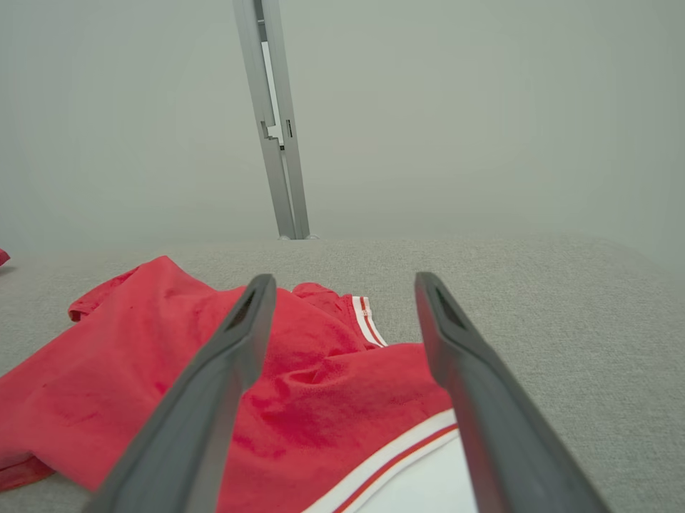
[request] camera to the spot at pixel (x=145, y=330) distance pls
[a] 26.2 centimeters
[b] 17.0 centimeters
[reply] a
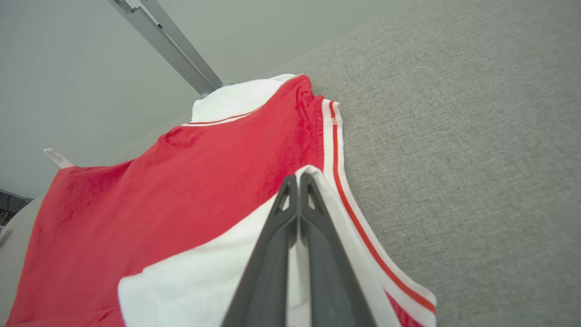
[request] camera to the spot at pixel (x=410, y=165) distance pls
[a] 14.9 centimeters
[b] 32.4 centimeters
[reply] a
